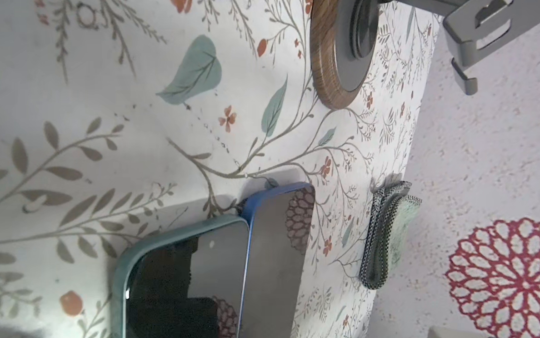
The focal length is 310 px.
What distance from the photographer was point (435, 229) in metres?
0.534

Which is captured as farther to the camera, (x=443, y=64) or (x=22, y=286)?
(x=443, y=64)

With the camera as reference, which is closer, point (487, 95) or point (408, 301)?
point (487, 95)

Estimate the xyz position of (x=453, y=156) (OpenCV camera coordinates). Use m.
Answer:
(0.268, -0.014, 0.525)

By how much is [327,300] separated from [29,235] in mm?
259

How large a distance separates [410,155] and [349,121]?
34.6 centimetres

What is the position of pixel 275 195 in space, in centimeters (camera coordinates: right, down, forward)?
(0.1, 1.3, 16.1)

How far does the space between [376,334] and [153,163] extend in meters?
0.599

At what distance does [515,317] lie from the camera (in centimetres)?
48.5

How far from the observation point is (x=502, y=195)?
497mm

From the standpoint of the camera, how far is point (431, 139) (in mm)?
538

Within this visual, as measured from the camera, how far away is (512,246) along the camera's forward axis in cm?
49.1

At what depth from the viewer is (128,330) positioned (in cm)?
8.8

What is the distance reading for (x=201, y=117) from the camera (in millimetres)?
114

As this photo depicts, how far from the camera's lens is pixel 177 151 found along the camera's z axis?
0.349ft

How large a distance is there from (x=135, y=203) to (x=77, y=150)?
25mm

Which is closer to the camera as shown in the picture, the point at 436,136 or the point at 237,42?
the point at 237,42

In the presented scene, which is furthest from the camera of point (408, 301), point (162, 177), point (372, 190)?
point (408, 301)

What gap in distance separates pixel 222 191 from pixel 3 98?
0.084m

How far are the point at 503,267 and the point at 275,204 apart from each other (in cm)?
47.7

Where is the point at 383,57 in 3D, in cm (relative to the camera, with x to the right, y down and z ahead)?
(8.7, -8.3, 27.9)

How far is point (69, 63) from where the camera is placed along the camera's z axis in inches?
2.86

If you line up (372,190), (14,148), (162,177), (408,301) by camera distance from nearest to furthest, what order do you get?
(14,148), (162,177), (372,190), (408,301)
